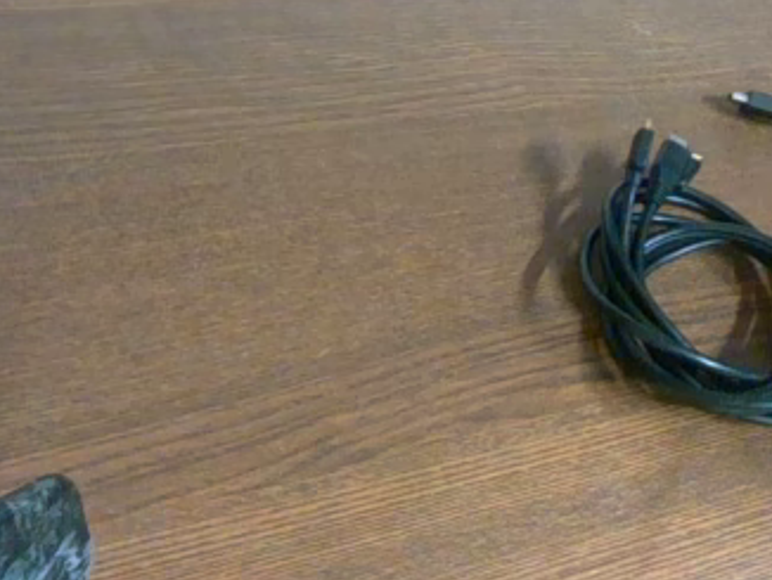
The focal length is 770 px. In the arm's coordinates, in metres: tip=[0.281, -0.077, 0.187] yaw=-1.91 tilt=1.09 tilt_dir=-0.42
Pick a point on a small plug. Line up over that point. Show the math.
Small plug: pixel (761, 102)
Where the gripper would land: below the image
Error right in the image ≈ 0.201 m
Error up in the image ≈ 0.305 m
Image right, in the arm's axes = (cos(yaw), sin(yaw)) = (cos(-1.91), sin(-1.91)) = (-0.333, -0.943)
Image up, in the arm's axes = (-sin(yaw), cos(yaw)) = (0.943, -0.333)
Move = error right * image right + error up * image up = 0.201 * (-0.333, -0.943) + 0.305 * (0.943, -0.333) = (0.221, -0.291) m
Target = tip + move = (0.281, -0.077) + (0.221, -0.291) = (0.502, -0.368) m
Distance to move = sqrt(0.221^2 + (-0.291)^2) = 0.365 m
Lined up to begin with (within 0.02 m)? 0.365 >= 0.02, so no
